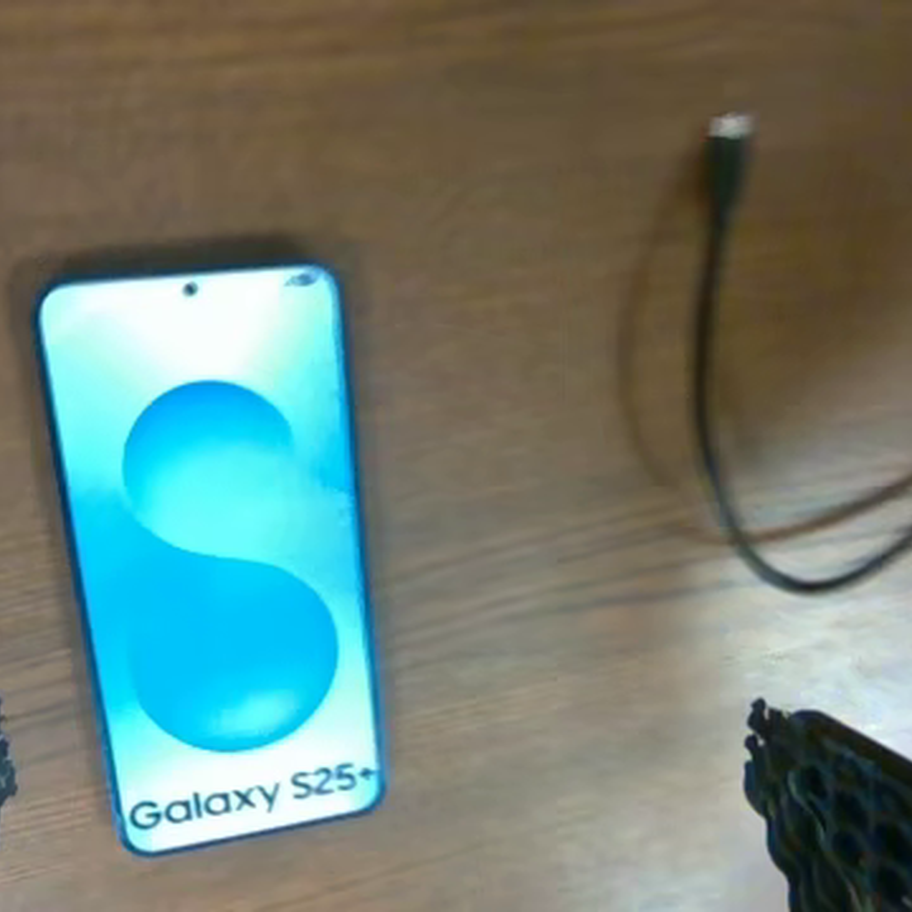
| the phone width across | 74 millimeters |
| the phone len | 156 millimeters |
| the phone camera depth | 209 millimeters |
